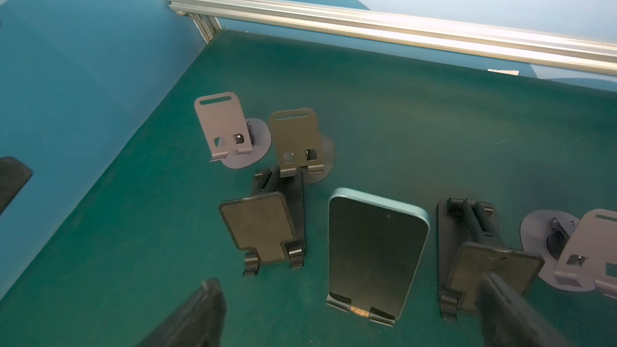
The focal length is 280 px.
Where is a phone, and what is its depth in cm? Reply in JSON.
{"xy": [379, 229], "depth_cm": 19.5}
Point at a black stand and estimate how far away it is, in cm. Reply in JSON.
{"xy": [474, 253], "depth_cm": 23.5}
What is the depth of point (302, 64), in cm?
51.5
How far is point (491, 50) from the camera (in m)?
0.395
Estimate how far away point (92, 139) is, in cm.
42.9
